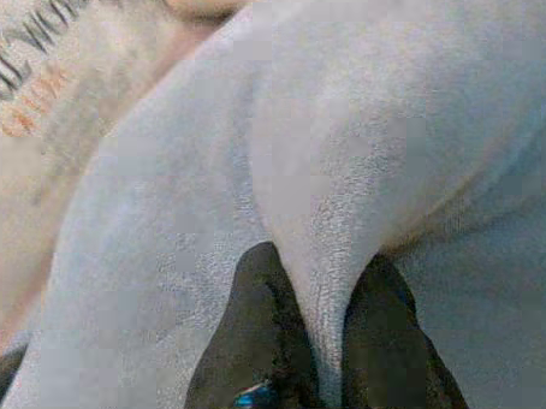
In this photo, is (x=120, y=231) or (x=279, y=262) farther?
(x=120, y=231)

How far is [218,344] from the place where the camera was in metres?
0.07

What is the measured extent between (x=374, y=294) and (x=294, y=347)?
1.4cm

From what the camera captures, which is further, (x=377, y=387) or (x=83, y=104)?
(x=83, y=104)

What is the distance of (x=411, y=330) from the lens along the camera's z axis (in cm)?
6.5

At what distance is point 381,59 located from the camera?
3.58 inches

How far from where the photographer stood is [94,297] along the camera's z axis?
0.399 ft

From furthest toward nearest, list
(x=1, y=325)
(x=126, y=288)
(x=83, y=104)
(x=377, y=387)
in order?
(x=83, y=104) → (x=1, y=325) → (x=126, y=288) → (x=377, y=387)

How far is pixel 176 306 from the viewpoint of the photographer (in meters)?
0.11

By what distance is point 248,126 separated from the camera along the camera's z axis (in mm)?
125

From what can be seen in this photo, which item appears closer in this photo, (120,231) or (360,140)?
(360,140)

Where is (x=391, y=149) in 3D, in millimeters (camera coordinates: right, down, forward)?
(18, -8, 75)

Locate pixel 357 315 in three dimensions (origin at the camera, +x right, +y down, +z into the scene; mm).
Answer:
(11, 15, 66)

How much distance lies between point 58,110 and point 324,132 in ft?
2.68

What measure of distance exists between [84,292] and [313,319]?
79 mm

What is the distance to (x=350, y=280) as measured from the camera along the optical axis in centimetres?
6.9

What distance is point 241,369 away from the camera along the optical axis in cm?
6.1

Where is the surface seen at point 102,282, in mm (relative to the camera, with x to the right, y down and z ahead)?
(-44, 20, 124)

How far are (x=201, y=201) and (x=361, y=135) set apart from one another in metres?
0.06

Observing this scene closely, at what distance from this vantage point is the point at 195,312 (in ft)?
0.35

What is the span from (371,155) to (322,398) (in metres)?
0.04

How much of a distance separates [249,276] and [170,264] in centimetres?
5.2

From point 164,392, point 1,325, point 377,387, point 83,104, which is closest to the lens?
point 377,387
